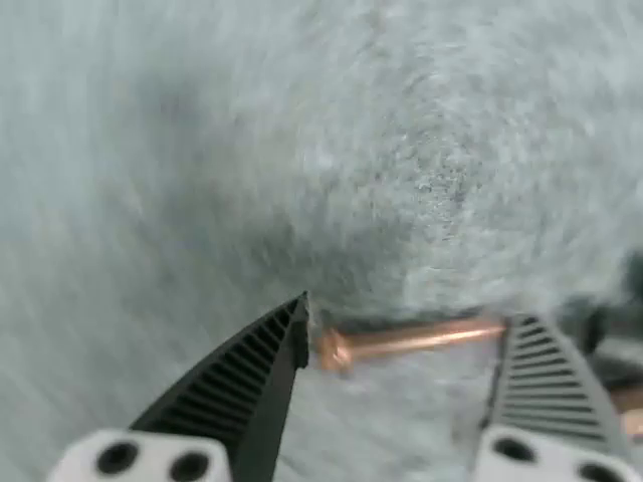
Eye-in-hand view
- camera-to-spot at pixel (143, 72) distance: 0.22 m
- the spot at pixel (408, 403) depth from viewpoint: 0.17 m
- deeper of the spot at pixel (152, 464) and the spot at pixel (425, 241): The spot at pixel (425, 241)
